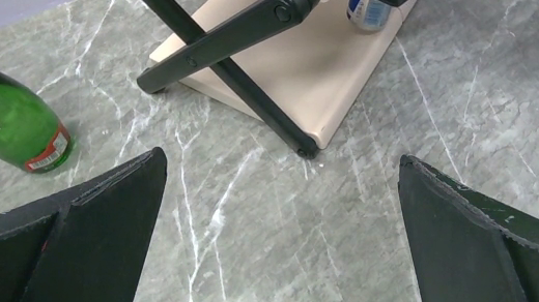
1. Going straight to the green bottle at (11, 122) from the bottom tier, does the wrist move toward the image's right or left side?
Left
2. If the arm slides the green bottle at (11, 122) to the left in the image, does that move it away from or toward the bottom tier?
Away from
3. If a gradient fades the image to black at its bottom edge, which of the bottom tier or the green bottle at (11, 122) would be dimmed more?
The green bottle
